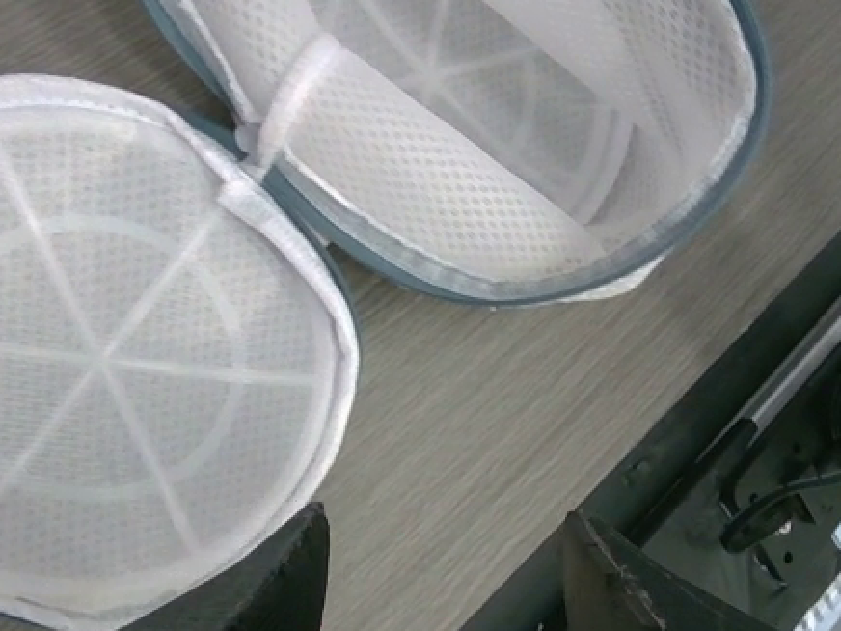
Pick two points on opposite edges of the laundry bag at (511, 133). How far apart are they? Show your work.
Physical size ≈ 15.9 cm
Edges: (238, 133), (760, 133)
Size in the image = 760 - 238 = 522 px
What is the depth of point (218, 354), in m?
0.256
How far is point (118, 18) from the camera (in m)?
0.249
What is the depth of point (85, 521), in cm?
23.9
